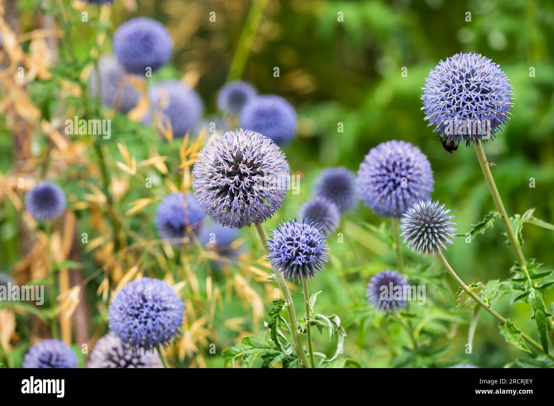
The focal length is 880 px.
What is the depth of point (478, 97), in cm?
41.4
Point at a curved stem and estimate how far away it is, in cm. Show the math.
Position in the image: (307, 319)
Edges: (304, 278), (312, 367)
Span in pixels = √((312 - 304)² + (367 - 278)²) = 89 px
True span ≈ 4.3 cm
Depth = focal length · true span / span in pixels = 880 · 4.3 / 89 = 42.5 cm
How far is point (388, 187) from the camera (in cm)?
48.2
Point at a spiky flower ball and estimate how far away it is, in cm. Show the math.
Position in the image: (241, 179)
Edges: (211, 217), (271, 140)
Span in pixels = √((271 - 211)² + (217 - 140)²) = 98 px
True span ≈ 4.6 cm
Depth = focal length · true span / span in pixels = 880 · 4.6 / 98 = 41.3 cm
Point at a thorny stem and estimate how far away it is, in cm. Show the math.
Position in the image: (287, 304)
Edges: (260, 224), (307, 367)
Span in pixels = √((307 - 260)² + (367 - 224)²) = 151 px
True span ≈ 7.2 cm
Depth = focal length · true span / span in pixels = 880 · 7.2 / 151 = 42.0 cm
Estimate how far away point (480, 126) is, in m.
0.416
